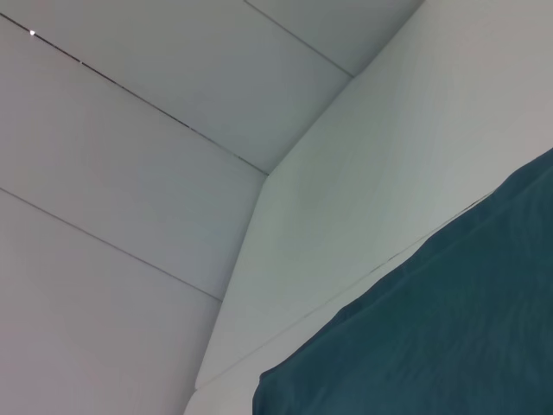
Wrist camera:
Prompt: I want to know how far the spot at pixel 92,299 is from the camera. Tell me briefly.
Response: It's roughly 1034 mm from the lens.

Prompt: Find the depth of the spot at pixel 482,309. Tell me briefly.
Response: Estimated at 399 mm.

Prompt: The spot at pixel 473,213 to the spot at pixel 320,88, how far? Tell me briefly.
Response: Looks like 739 mm.

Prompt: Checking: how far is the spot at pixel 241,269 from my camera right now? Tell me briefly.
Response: Its depth is about 1148 mm.

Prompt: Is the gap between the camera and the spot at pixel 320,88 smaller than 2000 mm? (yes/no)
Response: yes

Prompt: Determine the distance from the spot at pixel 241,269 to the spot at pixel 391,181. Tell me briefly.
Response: About 551 mm apart.

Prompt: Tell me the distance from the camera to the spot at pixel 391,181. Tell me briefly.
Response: Roughly 676 mm.

